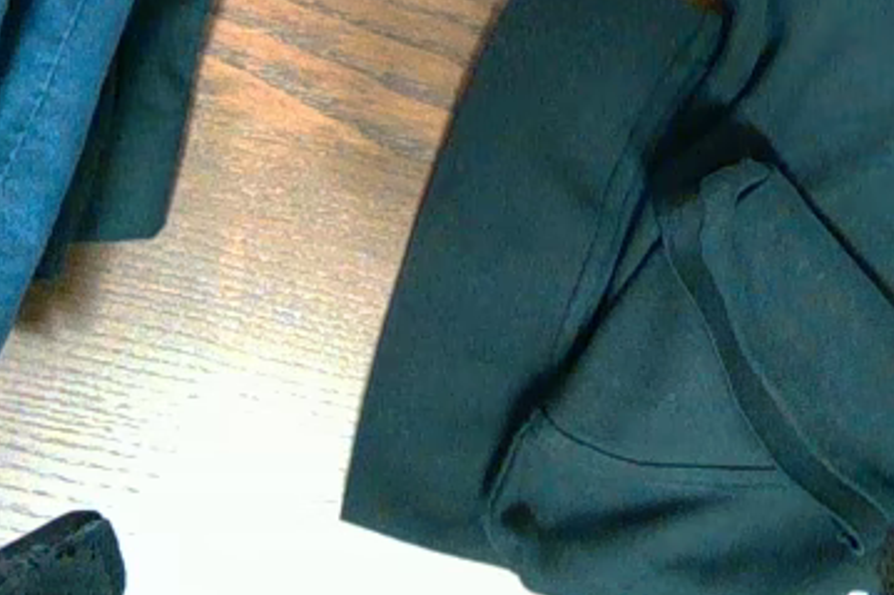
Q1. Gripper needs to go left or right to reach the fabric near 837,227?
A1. right

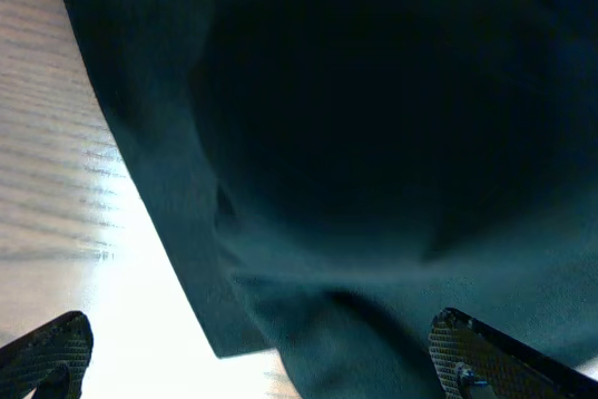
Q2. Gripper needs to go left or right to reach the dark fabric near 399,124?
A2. right

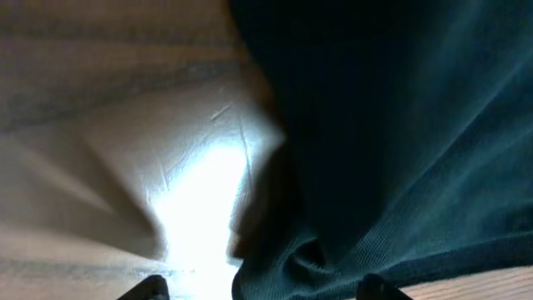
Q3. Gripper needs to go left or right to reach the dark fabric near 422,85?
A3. right

